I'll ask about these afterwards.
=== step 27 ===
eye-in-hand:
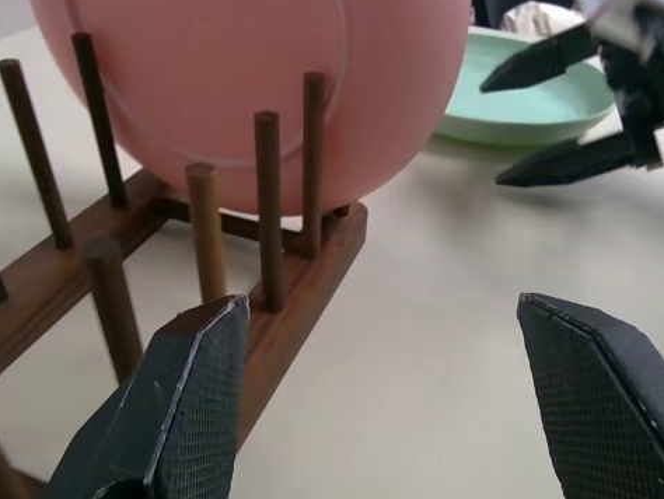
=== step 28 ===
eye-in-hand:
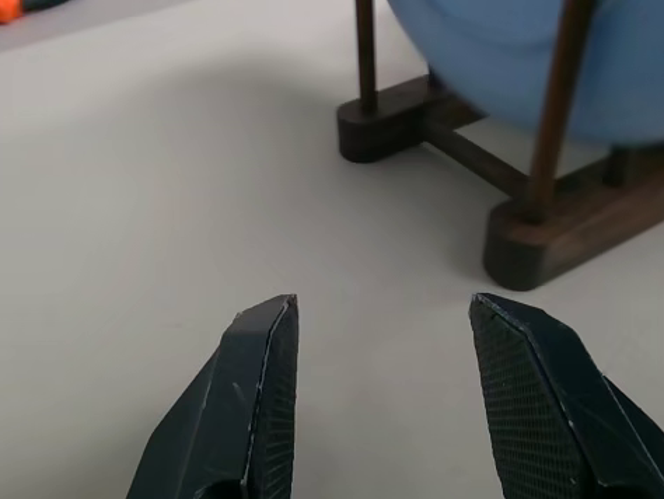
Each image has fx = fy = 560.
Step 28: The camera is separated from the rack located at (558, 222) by 174 mm.
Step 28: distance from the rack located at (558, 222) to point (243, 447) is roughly 142 mm
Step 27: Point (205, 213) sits 150 mm from the camera.
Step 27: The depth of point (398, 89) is 201 mm.
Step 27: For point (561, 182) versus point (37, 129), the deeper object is point (561, 182).
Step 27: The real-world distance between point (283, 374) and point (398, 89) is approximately 114 mm.
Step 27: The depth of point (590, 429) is 75 mm.
